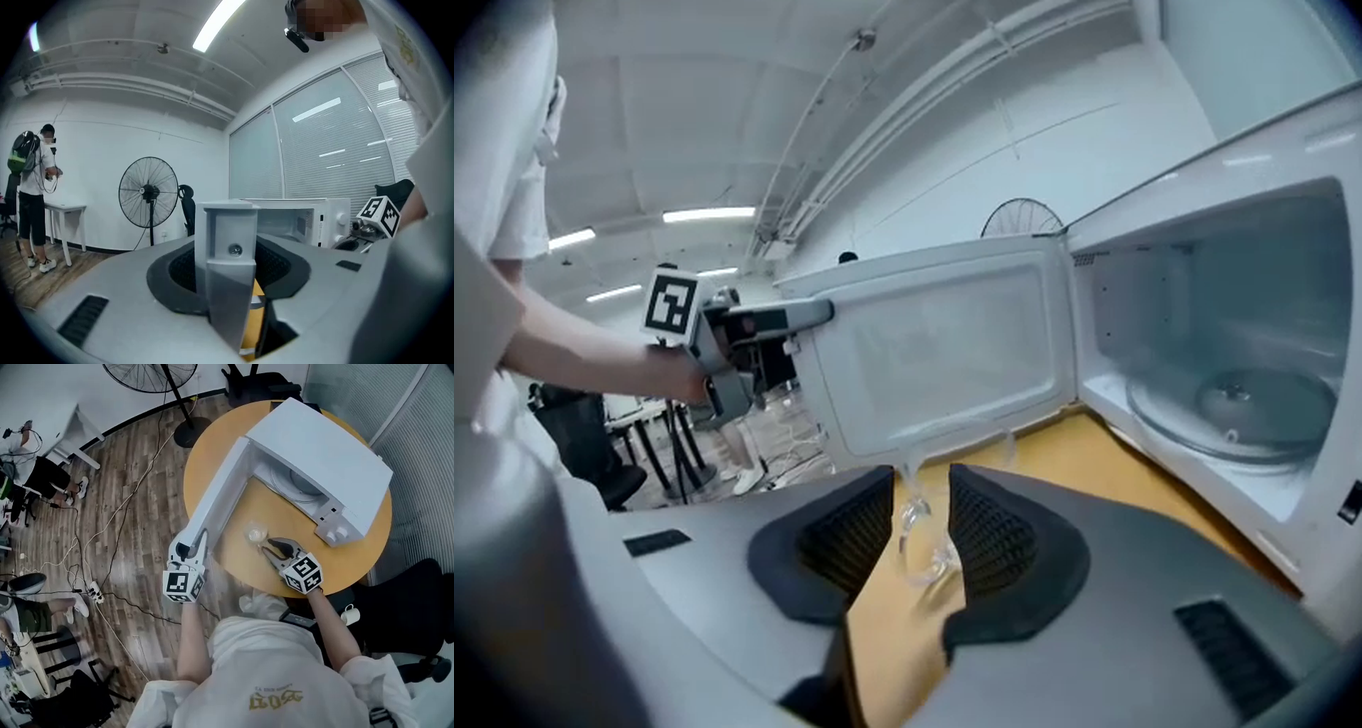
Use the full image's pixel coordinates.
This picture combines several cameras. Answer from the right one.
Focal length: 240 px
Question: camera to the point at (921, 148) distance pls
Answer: 1972 mm.

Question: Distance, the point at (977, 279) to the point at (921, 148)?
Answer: 2771 mm.

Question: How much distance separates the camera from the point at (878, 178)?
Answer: 2530 mm.

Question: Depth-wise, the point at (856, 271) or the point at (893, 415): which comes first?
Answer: The point at (856, 271).

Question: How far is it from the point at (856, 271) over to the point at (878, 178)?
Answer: 3214 mm.

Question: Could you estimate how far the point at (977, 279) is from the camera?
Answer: 261 mm.

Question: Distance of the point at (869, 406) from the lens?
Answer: 289 mm.

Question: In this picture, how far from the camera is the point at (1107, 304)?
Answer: 277 mm.

